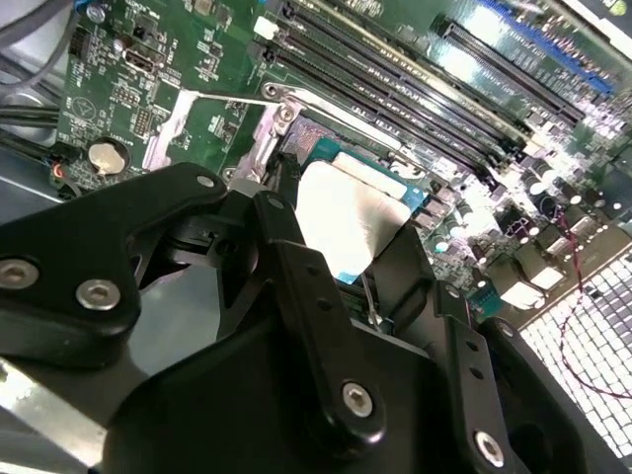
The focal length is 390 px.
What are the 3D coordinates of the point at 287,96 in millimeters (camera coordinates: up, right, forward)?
(71, -14, 203)

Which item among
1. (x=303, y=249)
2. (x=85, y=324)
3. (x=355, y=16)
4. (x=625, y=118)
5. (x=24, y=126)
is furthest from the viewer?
(x=24, y=126)

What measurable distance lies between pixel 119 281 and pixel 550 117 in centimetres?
22.7

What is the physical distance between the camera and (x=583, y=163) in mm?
227

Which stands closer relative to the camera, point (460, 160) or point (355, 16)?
point (355, 16)

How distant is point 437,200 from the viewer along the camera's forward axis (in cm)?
23.8

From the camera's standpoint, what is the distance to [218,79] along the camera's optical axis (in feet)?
0.660

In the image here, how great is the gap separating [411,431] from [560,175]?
0.711 ft

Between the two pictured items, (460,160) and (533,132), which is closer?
(533,132)

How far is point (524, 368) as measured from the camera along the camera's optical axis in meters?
0.103

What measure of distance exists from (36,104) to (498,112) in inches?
10.30

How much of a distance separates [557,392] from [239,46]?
0.190m

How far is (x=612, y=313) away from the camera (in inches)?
8.31

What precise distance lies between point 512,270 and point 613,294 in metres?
0.055

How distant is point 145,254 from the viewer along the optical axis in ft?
0.298

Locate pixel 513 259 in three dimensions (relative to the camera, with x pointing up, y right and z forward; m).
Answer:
(-0.017, 0.135, 0.263)

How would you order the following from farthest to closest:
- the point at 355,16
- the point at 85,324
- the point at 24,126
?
the point at 24,126 > the point at 355,16 > the point at 85,324

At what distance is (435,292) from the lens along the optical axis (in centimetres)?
12.1

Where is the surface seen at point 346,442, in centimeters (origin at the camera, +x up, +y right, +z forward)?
(-3.1, 0.5, 5.8)

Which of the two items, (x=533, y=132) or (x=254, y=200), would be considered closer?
(x=254, y=200)

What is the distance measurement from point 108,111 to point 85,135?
0.075ft

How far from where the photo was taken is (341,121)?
212 mm

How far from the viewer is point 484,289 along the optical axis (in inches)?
11.24
